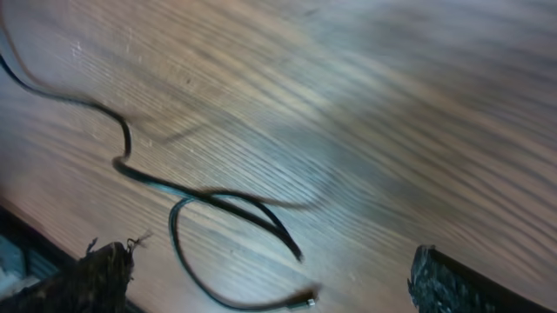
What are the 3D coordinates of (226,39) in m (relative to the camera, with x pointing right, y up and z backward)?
(-0.032, 0.076, -0.185)

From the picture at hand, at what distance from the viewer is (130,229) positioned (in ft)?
0.989

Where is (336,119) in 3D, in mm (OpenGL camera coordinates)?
(38, 22, -177)

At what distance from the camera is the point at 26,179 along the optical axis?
34.8 centimetres

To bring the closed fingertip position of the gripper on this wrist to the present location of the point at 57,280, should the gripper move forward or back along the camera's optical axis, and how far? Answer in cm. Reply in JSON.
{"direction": "back", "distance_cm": 2.8}

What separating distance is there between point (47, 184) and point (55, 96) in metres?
0.127

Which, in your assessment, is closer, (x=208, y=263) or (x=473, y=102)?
(x=473, y=102)

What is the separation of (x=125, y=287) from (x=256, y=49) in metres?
0.147

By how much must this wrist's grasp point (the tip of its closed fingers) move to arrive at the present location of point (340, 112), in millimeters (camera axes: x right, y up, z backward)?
(40, 61, -80)

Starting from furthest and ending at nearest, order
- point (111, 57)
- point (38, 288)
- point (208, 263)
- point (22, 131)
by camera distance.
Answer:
1. point (22, 131)
2. point (208, 263)
3. point (111, 57)
4. point (38, 288)

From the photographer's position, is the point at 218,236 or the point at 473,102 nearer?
the point at 473,102

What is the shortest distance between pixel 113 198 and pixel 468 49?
323 mm

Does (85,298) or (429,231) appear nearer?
(85,298)

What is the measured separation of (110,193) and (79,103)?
94 millimetres

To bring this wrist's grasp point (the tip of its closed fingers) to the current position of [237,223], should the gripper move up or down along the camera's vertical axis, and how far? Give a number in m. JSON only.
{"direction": "down", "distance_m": 0.024}

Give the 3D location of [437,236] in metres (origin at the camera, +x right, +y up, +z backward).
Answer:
(0.103, -0.052, -0.179)

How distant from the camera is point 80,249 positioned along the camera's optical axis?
1.184ft

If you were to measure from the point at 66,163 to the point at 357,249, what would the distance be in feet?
1.013

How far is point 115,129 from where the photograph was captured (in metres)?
0.256

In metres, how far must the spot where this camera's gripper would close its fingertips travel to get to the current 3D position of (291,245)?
0.137

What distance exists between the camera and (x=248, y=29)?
0.582 ft

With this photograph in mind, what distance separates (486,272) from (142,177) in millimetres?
278

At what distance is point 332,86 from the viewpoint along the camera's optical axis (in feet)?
0.559

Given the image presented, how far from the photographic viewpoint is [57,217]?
0.354 m

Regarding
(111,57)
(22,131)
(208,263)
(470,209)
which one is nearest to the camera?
(470,209)

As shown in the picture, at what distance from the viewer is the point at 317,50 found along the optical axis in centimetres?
16.6

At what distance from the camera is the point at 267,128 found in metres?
0.197
